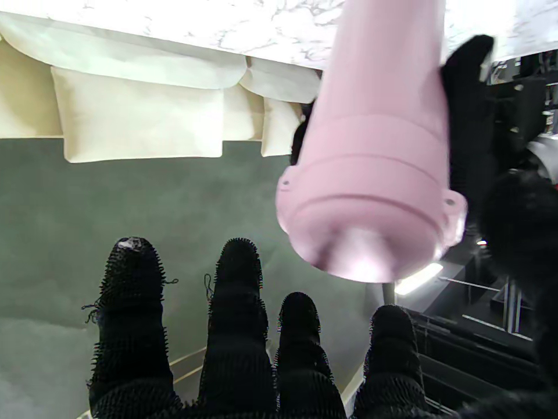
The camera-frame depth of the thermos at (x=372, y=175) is 11.1 cm.
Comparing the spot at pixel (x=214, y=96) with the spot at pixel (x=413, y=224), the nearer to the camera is the spot at pixel (x=413, y=224).
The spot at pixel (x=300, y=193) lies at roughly 12.7 cm from the camera.
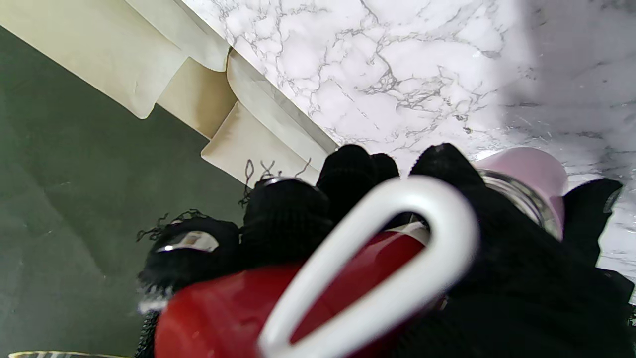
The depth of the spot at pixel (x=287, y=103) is 64.5 cm.
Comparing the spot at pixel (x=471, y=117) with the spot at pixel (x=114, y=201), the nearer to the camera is the spot at pixel (x=471, y=117).
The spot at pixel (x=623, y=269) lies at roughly 47.0 cm from the camera.
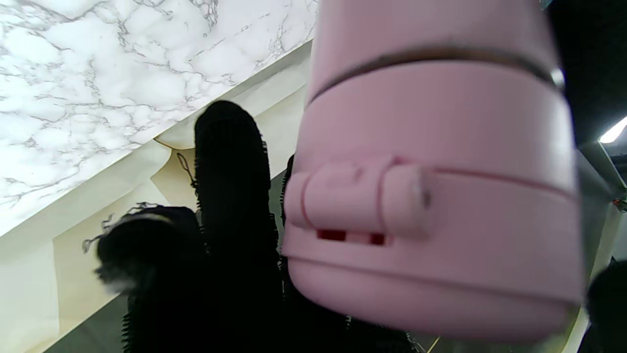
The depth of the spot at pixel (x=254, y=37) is 36.5 cm.
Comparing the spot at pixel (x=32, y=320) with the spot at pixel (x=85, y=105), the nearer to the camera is the spot at pixel (x=85, y=105).
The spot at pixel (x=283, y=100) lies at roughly 65.4 cm from the camera.
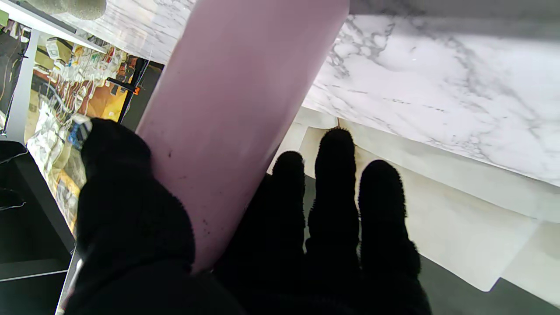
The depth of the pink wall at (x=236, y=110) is 9.1 cm.
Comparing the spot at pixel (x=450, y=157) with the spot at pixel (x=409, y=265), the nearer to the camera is the spot at pixel (x=409, y=265).
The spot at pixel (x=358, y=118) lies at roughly 34.9 cm from the camera.
